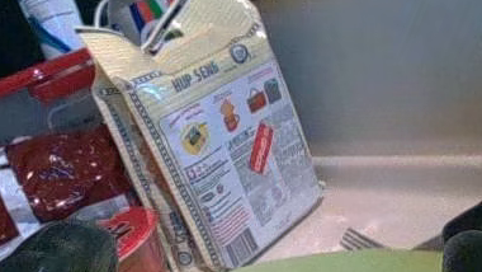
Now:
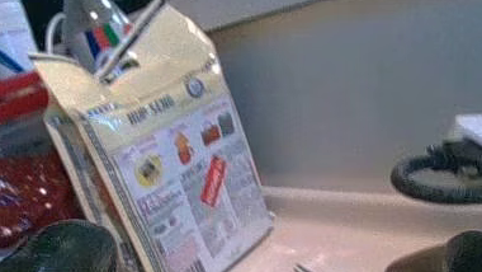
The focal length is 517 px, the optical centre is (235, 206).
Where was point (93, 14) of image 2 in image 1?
out of view
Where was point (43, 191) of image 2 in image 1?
[94, 163]
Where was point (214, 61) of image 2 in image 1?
[259, 26]
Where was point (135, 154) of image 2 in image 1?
[181, 121]
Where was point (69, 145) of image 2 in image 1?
[116, 116]
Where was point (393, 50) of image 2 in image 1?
out of view
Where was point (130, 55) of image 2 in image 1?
[173, 25]
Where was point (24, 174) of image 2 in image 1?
[75, 148]
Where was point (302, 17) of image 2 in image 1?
out of view
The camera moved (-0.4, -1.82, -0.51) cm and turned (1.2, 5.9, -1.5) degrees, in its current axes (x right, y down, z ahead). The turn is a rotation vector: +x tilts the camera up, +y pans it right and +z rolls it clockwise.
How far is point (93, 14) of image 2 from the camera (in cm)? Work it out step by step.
Match in image 1: out of view, so can't triangulate
Depth ≈ 46.3 cm
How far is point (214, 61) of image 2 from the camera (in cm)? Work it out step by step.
Match in image 1: (259, 26)
Lens distortion: small
Without the rotation = (259, 26) rotated by (-1.2, -5.9, 1.5) degrees = (210, 38)
Parallax in y = 38 − 61 = -23 px
Pixels from centre = 38 − 206 = -168 px
Depth = (focal length × move down − pixels from centre × move ahead) / parallax = (517 × (-1.82) − (-168) × (-0.51)) / (-23) = (-940.94 − 85.68) / (-23) = -1026.62 / (-23) = 44.6 cm
